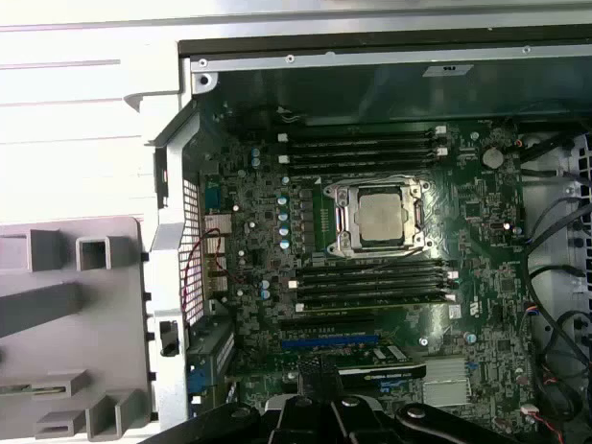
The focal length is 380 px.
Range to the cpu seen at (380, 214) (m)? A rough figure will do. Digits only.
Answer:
0.36
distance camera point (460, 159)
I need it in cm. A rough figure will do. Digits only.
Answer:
37
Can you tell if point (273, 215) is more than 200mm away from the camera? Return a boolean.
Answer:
true
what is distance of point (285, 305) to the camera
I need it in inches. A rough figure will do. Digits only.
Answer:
14
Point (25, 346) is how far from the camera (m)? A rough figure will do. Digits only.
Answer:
0.36
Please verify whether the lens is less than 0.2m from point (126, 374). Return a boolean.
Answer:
false
